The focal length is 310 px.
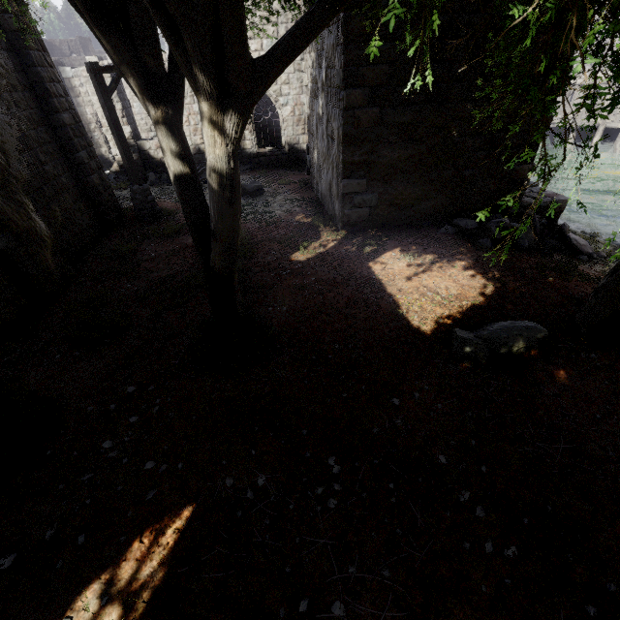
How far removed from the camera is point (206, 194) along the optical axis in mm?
14516

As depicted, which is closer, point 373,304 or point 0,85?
point 373,304

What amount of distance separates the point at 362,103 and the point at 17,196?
8301mm

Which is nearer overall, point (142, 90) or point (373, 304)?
point (142, 90)

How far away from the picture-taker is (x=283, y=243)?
9.12 metres

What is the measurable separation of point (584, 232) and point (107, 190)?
18.0 metres

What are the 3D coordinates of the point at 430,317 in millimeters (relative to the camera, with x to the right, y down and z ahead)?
(2330, 140, 5988)

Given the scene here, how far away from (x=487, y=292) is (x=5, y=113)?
12.0 m

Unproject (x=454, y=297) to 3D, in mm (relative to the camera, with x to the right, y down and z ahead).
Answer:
(3004, -251, 6430)

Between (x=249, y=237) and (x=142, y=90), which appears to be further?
(x=249, y=237)

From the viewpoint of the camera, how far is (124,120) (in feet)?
52.4

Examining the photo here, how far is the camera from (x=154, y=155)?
17391 mm

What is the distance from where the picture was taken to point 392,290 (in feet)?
22.6

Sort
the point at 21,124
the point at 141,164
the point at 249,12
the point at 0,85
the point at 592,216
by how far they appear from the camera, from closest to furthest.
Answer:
1. the point at 249,12
2. the point at 0,85
3. the point at 21,124
4. the point at 592,216
5. the point at 141,164

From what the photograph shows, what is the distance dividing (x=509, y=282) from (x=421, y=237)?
111 inches

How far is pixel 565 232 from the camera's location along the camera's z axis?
31.1 ft

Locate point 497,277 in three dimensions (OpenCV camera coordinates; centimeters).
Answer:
(425, -74, 702)

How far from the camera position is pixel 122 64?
11.4 ft

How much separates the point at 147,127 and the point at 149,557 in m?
24.3

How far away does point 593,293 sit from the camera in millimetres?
5102

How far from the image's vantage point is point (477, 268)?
24.2ft

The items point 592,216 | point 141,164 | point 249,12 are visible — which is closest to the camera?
point 249,12

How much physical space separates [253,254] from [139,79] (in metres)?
5.38
